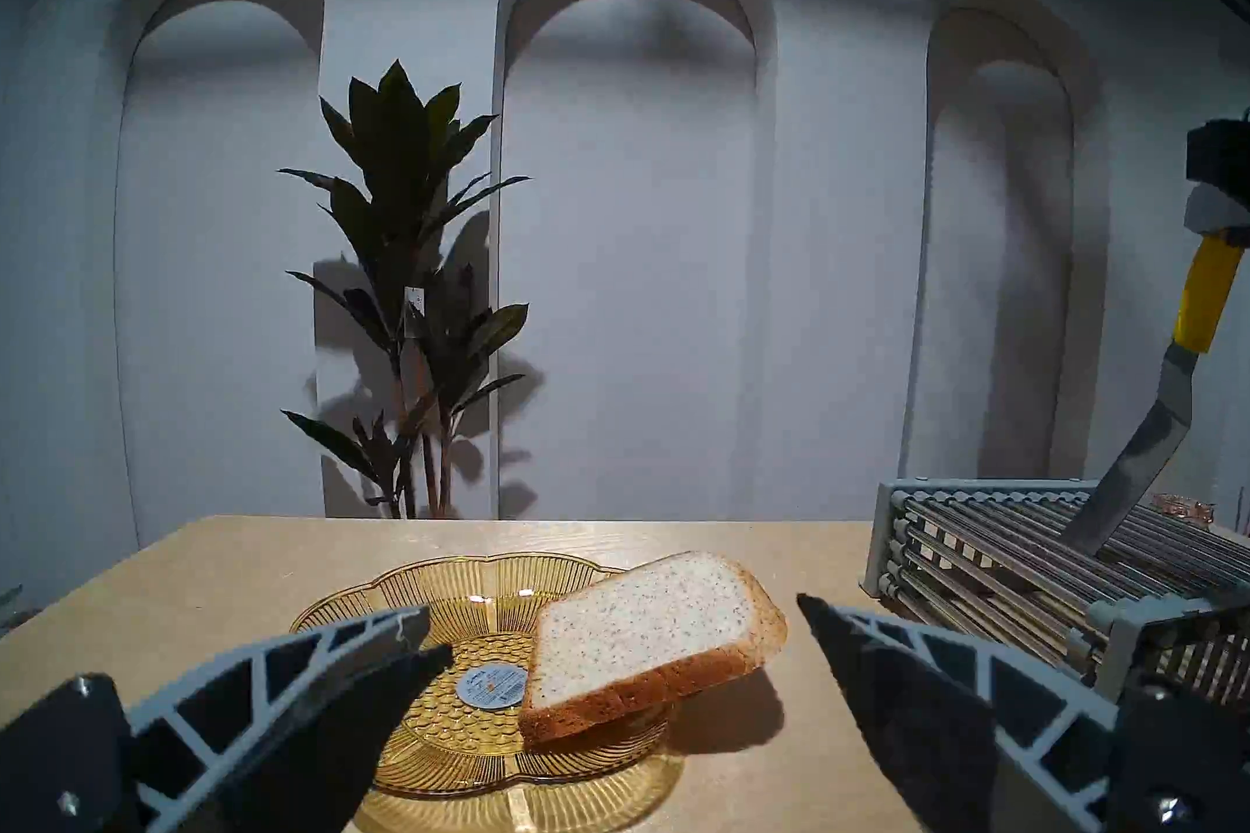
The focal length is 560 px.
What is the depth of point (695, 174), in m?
1.716
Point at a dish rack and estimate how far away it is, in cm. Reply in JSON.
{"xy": [1032, 603], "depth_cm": 26.2}
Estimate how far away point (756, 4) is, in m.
1.540
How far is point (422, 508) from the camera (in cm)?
158.7
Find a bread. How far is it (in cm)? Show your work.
Location: (670, 627)
Edges: (527, 679), (766, 594)
Size in pixels = √((766 - 527)² + (679 - 594)²) = 254 px
Physical size ≈ 12.9 cm
Distance = focal length × physical size / size in pixels = 560 × 12.9 / 254 = 28.4 cm
